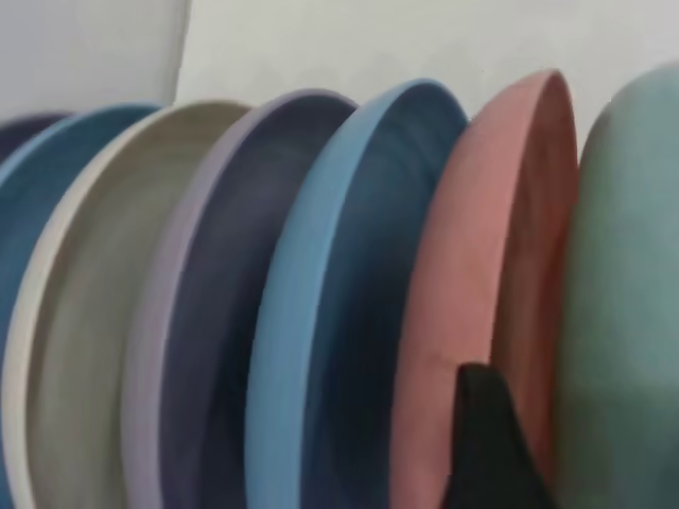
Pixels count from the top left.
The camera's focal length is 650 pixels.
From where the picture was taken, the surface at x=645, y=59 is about 33.9 cm away.
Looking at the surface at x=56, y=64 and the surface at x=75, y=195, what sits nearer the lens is the surface at x=75, y=195.
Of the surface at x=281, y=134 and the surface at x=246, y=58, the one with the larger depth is the surface at x=246, y=58.
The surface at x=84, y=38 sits 38.2 cm from the camera.
